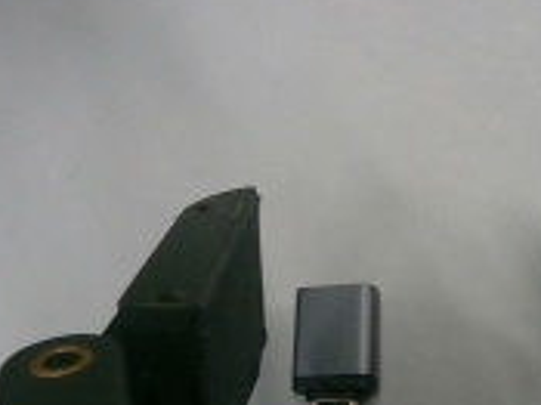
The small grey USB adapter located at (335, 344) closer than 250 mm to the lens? Yes.
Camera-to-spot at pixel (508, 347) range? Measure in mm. 108 mm.
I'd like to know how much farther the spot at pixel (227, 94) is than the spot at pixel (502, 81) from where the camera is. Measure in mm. 22 mm.
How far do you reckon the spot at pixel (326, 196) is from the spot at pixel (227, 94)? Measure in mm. 36 mm.
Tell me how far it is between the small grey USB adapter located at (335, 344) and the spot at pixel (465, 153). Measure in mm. 45 mm.
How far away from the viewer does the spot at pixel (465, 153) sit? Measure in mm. 126 mm.
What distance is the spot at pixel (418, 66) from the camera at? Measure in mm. 138 mm.
